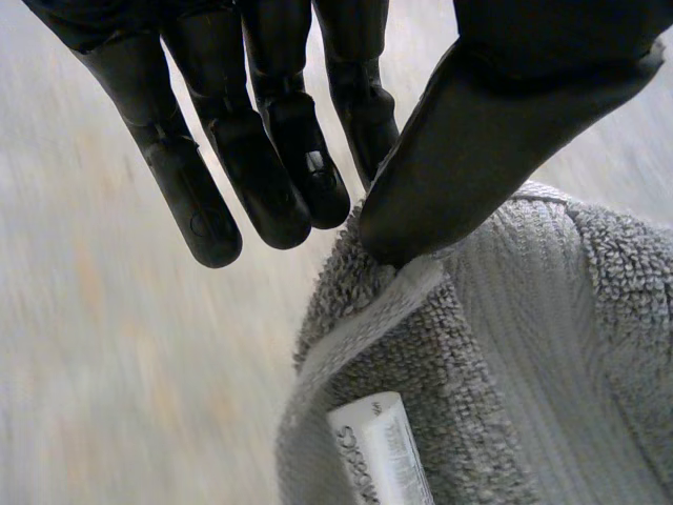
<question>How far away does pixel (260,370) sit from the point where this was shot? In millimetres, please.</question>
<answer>445 millimetres</answer>
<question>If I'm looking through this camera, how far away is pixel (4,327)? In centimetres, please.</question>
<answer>39.6 centimetres</answer>
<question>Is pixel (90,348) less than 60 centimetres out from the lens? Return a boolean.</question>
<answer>true</answer>
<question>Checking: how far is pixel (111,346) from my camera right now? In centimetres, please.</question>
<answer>41.4 centimetres</answer>
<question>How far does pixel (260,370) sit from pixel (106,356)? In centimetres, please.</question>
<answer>15.4 centimetres</answer>
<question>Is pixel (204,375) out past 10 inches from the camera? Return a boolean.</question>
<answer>true</answer>
